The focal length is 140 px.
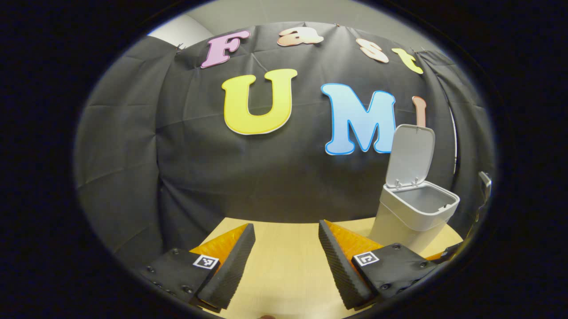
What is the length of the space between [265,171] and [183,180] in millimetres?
466

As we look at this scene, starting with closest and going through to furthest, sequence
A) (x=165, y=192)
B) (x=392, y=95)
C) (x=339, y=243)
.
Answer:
(x=339, y=243)
(x=392, y=95)
(x=165, y=192)

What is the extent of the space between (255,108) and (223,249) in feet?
1.963

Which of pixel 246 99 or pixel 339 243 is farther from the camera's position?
pixel 246 99

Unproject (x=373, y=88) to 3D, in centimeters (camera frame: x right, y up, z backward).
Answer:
(44.8, 42.4, -51.1)

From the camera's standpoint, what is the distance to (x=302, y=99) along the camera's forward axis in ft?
1.798

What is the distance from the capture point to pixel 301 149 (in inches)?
22.62

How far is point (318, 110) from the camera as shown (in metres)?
0.549

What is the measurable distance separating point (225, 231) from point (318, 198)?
1.513 ft

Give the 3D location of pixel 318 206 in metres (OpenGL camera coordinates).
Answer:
(0.155, -0.224, -0.605)

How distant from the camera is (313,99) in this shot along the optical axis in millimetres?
545

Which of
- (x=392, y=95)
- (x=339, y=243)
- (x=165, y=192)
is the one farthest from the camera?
(x=165, y=192)

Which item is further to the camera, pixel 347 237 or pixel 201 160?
pixel 201 160

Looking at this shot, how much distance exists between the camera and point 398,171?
0.340 meters

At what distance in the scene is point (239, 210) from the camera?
629 mm

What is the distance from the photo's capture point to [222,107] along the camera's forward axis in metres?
0.568

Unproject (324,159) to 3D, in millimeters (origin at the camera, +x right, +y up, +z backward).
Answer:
(165, 17, -572)

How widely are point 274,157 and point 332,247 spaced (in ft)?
1.686

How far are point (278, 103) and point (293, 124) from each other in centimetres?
12.5

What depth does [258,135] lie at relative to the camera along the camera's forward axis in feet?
1.890

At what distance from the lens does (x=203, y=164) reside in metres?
0.603

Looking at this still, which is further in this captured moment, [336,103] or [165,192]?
[165,192]

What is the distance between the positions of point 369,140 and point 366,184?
0.750 feet
